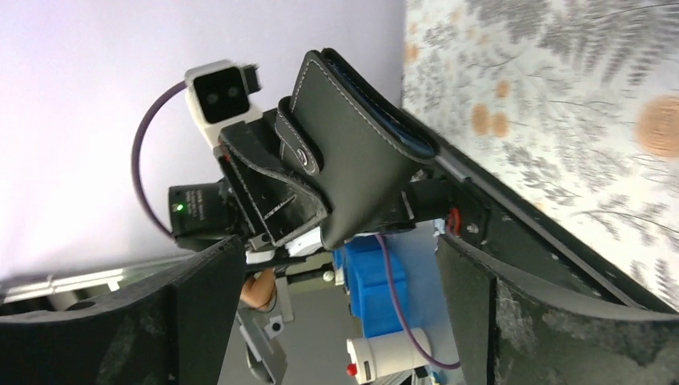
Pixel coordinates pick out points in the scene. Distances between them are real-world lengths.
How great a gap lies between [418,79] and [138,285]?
0.574 metres

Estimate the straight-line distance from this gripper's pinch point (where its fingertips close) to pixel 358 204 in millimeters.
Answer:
34

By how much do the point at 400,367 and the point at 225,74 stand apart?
66.4 centimetres

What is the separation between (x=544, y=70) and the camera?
1.038 feet

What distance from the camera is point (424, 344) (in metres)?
0.729

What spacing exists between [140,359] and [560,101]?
0.352 metres

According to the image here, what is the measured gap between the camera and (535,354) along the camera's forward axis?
0.073 meters

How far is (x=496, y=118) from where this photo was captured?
0.396 m

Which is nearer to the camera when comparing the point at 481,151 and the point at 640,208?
the point at 640,208

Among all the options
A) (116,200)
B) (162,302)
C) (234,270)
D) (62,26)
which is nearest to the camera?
(162,302)

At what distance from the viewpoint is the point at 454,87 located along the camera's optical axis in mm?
478

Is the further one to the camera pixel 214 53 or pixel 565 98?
pixel 214 53

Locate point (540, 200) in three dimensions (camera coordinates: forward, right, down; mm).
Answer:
(348, 200, 4)

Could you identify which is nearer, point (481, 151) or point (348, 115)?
point (348, 115)

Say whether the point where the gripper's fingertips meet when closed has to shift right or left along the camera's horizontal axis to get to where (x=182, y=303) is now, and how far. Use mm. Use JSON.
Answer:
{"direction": "left", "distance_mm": 42}

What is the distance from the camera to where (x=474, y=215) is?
46.2 centimetres

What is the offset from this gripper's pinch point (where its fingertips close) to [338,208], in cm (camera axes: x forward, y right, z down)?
(4.3, -0.2, -1.2)

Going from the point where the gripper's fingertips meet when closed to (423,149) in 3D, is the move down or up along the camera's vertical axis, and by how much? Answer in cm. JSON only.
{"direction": "up", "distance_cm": 3.8}

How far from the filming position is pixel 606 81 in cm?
26.1

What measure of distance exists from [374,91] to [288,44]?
0.583 metres

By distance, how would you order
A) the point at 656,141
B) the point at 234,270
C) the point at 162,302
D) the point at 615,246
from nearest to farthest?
the point at 162,302
the point at 234,270
the point at 656,141
the point at 615,246

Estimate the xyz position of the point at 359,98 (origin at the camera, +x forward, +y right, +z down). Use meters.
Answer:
(0.150, 0.007, -0.042)

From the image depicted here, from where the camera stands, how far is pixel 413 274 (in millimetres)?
762

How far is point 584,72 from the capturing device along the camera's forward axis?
277mm

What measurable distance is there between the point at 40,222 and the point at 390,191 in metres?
0.892

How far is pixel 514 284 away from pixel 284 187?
6.88 inches

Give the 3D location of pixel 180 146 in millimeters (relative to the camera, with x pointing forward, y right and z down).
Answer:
(729, -343, -106)
